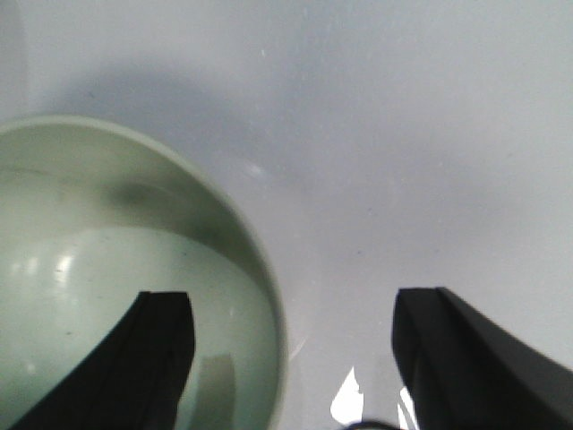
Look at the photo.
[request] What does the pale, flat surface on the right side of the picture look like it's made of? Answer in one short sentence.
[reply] It looks like a smooth, slightly shiny material, perhaps laminate or painted board.
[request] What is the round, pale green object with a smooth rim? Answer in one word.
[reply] Bowl
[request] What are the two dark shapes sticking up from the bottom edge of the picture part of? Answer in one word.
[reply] Gripper
[request] Measure the straight-line distance from the spot at pixel (431,75) to the green bowl @ (107,279). Use a full sentence.
[reply] The segment joining the spot at pixel (431,75) and the green bowl @ (107,279) has a length of 154 mm.
